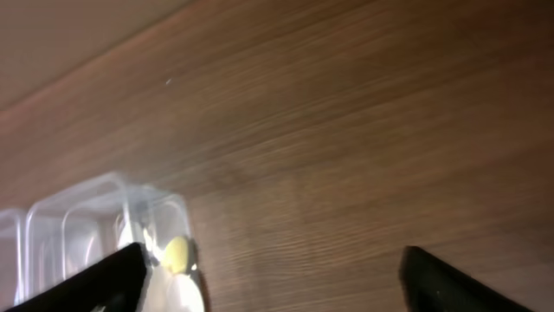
### Estimate the distance from the camera to point [254, 188]. Measure in millimetres. A rough figure will do.
316

### Please report the distance between the lens and point [344, 209]. Measure in millimetres. A rough figure will do.
280

### Is point [252, 104] farther from the camera than point [490, 143]? (yes/no)
yes

### need distance point [344, 209] to point [252, 104]
Measure in millimetres. A rough figure will do.
161

### quick q: point [505, 241] under 400 mm from the cam? (yes/no)
yes

